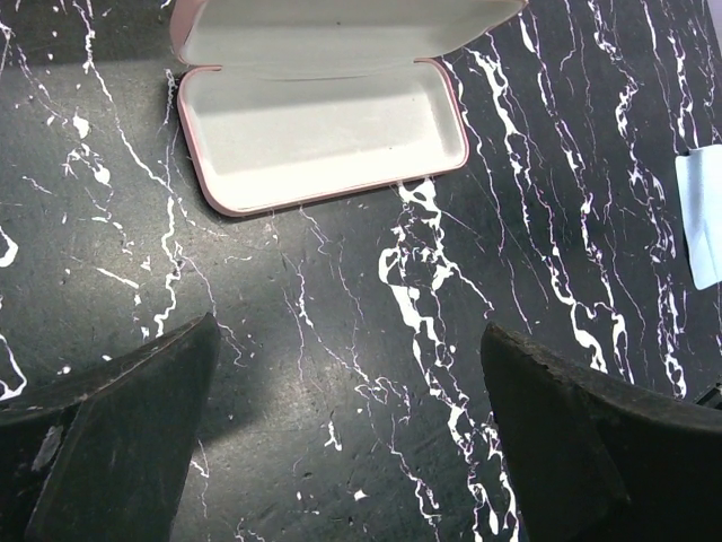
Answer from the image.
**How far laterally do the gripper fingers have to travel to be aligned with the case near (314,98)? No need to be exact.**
left 2 cm

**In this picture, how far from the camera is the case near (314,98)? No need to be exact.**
24 cm

